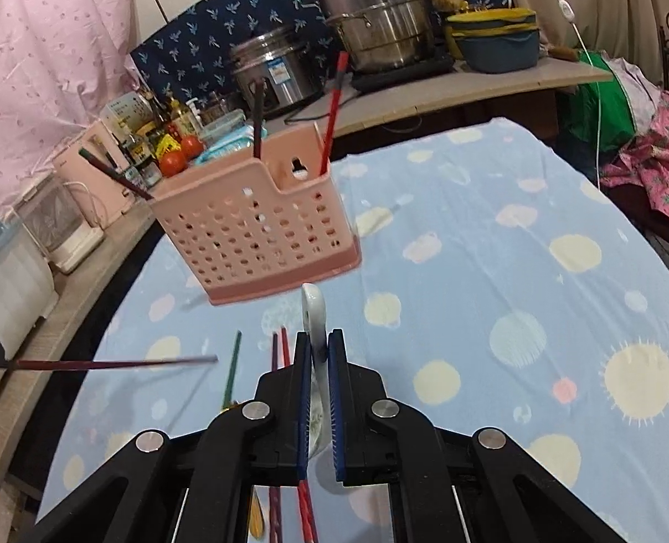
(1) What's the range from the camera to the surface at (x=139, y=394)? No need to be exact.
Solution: roughly 32 cm
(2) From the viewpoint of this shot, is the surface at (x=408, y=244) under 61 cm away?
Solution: yes
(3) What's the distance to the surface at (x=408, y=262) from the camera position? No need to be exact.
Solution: roughly 33 cm
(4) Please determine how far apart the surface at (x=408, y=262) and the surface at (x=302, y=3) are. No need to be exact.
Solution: roughly 109 cm
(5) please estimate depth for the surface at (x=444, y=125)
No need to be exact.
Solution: roughly 72 cm
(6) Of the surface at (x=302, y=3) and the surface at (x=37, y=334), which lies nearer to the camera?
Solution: the surface at (x=37, y=334)
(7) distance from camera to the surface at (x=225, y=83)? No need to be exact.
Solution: roughly 116 cm
